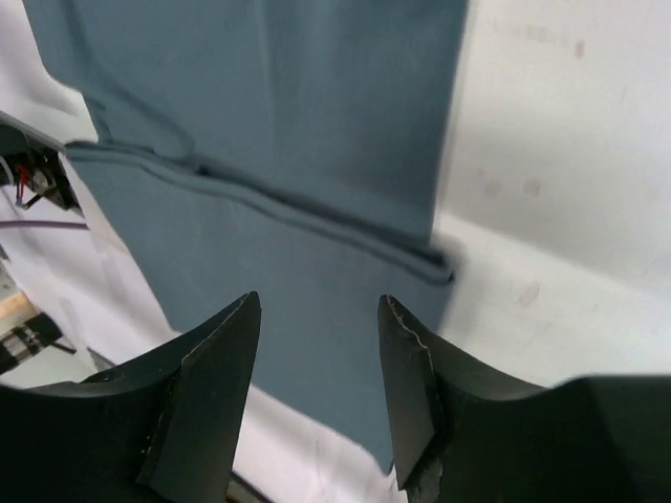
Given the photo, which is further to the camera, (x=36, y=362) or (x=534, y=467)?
(x=36, y=362)

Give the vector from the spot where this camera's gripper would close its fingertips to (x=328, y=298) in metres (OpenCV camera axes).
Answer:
(0.002, 0.007, 0.094)

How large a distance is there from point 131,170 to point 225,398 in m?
0.214

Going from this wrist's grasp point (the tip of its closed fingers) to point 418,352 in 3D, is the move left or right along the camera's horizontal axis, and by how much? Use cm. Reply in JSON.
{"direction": "right", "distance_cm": 2.4}

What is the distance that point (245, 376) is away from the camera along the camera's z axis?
0.122m

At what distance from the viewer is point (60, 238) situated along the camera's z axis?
53.4 cm

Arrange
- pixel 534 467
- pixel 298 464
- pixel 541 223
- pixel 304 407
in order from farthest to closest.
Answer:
pixel 298 464
pixel 304 407
pixel 541 223
pixel 534 467

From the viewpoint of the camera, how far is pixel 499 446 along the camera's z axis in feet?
0.155

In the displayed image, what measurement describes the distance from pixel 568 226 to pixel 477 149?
0.149 ft

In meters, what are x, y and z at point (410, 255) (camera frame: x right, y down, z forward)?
(0.034, -0.001, 0.187)

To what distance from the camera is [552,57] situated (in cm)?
12.9

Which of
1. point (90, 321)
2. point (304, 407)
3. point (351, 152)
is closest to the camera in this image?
point (351, 152)

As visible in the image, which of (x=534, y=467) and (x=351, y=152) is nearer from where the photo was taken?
(x=534, y=467)

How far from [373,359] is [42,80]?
33.1 cm

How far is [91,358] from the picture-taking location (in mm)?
824

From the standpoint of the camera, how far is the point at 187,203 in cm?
25.5

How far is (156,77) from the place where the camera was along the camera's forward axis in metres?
0.224

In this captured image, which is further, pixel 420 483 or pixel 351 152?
pixel 351 152

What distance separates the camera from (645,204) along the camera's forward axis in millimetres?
137

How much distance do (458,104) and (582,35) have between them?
0.142 ft

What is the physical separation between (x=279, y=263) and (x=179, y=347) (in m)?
0.157

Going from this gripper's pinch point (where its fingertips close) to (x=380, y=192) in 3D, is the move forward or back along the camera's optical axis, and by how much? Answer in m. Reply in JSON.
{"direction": "forward", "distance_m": 0.037}

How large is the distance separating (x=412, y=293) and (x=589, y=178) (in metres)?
0.088

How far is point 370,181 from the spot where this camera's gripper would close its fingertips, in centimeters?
6.7

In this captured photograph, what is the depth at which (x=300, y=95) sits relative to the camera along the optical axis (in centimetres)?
18.1

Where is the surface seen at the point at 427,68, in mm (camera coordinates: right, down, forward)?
(34, -70, 151)

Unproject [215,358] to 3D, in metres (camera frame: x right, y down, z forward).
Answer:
(-0.027, 0.023, 0.092)
